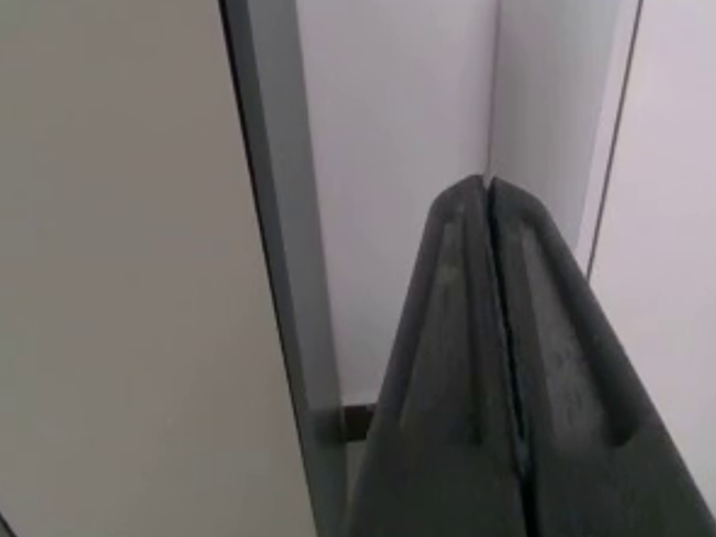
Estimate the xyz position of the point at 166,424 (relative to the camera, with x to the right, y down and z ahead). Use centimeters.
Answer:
(-11.6, 9.4, 50.0)

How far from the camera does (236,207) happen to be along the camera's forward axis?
38.1 cm

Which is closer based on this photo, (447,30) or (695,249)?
(695,249)

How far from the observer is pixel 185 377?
0.469 metres

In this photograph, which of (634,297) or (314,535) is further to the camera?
(314,535)

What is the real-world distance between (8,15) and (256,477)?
0.336m

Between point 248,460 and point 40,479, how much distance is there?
0.447 feet

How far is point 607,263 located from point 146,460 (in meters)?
0.317

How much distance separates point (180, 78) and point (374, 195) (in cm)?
33.8

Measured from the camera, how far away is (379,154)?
62.7 cm

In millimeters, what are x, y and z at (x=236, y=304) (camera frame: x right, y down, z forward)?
(-63, 19, 428)

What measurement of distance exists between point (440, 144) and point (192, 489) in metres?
0.311

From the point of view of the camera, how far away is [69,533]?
59.5 cm

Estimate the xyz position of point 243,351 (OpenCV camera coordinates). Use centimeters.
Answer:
(-6.3, 4.6, 45.4)

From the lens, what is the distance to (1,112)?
13.35 inches

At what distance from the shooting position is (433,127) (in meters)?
0.610

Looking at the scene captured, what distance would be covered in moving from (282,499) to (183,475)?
0.074 meters

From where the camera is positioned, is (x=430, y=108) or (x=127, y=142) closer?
(x=127, y=142)

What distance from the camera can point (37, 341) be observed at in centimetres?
44.3

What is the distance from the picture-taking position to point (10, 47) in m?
0.324

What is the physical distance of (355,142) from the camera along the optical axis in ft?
2.033
